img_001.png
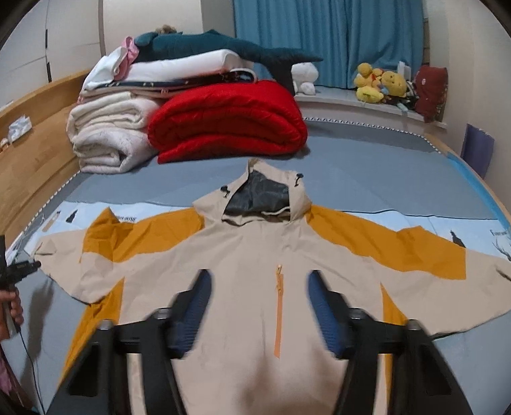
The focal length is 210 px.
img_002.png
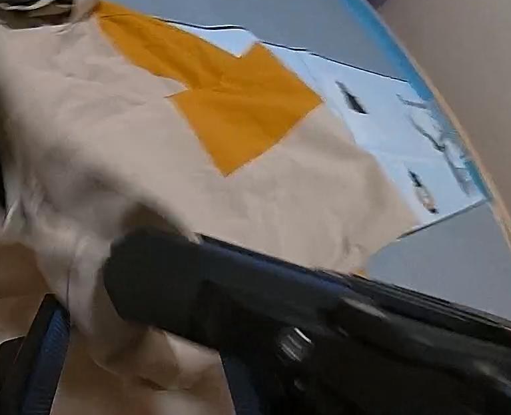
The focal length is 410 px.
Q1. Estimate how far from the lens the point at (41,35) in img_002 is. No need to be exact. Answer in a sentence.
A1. Seen from the camera, the point at (41,35) in img_002 lies at a depth of 26 centimeters.

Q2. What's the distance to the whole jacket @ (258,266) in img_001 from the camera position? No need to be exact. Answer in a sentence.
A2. Looking through the camera, the whole jacket @ (258,266) in img_001 is about 34 centimeters away.

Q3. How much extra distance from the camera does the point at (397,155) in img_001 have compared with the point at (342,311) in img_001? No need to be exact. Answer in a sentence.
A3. Along the optical axis, the point at (397,155) in img_001 is offset behind the point at (342,311) in img_001 by 60 centimeters.

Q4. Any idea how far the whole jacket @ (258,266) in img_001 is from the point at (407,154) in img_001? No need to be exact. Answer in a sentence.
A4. The Euclidean distance from the whole jacket @ (258,266) in img_001 to the point at (407,154) in img_001 measures 80 centimeters.

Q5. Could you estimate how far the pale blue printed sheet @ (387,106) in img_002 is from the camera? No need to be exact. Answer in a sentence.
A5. From where the picture was taken, the pale blue printed sheet @ (387,106) in img_002 is about 64 centimeters away.

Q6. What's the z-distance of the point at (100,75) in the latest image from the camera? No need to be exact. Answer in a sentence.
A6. The estimated depth of the point at (100,75) in the latest image from the camera is 28 centimeters.

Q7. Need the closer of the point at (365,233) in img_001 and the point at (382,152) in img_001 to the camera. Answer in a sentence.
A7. Depth-wise, of the point at (365,233) in img_001 and the point at (382,152) in img_001, the nearer is the point at (365,233) in img_001.

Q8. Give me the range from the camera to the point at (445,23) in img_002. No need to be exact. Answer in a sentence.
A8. The depth at the point at (445,23) in img_002 is 104 centimeters.

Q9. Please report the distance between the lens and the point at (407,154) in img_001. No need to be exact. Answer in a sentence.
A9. The photo places the point at (407,154) in img_001 at a depth of 68 centimeters.

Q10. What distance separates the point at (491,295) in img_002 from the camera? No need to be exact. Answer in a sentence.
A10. The depth of the point at (491,295) in img_002 is 53 centimeters.

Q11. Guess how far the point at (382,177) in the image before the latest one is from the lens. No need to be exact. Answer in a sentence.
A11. The point at (382,177) in the image before the latest one sits 55 centimeters from the camera.

